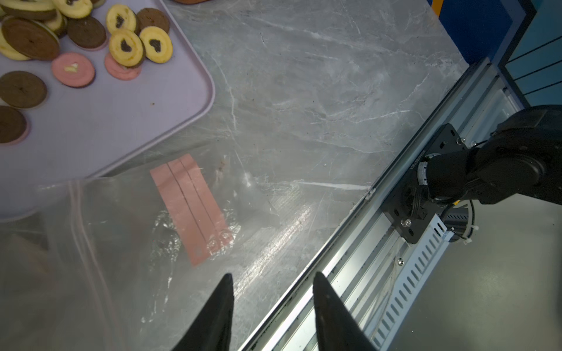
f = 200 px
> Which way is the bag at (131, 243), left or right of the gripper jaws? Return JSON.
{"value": "left"}
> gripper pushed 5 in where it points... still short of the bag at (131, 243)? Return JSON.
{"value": false}
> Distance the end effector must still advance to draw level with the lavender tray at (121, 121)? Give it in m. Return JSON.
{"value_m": 0.132}
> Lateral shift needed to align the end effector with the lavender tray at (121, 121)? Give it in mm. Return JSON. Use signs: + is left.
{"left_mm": 151}
